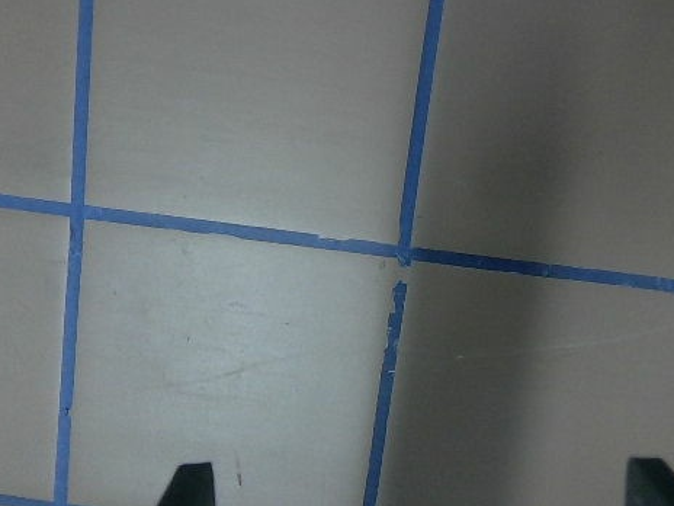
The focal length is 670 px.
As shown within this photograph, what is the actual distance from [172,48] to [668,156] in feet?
1.17

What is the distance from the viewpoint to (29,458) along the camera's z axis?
0.54 meters

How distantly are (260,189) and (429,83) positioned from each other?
0.14 meters

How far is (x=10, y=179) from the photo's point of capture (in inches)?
19.63

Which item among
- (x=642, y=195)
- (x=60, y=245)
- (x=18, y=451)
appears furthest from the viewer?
(x=18, y=451)

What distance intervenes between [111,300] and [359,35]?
10.49 inches

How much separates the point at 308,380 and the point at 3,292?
0.24 metres

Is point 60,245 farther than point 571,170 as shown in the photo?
Yes

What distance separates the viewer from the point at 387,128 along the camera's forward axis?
47.5 cm

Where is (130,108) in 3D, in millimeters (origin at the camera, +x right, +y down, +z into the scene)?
(-147, -103, 483)

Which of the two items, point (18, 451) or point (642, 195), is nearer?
point (642, 195)

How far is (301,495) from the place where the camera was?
0.53m

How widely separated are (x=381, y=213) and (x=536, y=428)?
0.666 ft

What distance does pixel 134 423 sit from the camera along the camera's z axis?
0.53 m

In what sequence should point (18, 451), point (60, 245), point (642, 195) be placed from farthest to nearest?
point (18, 451)
point (60, 245)
point (642, 195)

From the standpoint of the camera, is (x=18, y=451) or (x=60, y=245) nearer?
(x=60, y=245)

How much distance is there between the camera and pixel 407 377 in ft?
1.67

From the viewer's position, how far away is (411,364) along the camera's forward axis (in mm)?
508

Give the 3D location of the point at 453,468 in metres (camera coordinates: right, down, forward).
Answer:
(0.090, 0.166, 0.522)

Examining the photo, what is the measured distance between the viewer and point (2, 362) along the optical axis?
527mm

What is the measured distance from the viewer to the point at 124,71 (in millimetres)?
478

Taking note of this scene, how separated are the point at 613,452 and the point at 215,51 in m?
0.42

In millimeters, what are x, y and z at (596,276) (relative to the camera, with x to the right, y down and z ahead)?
(189, 18, 485)
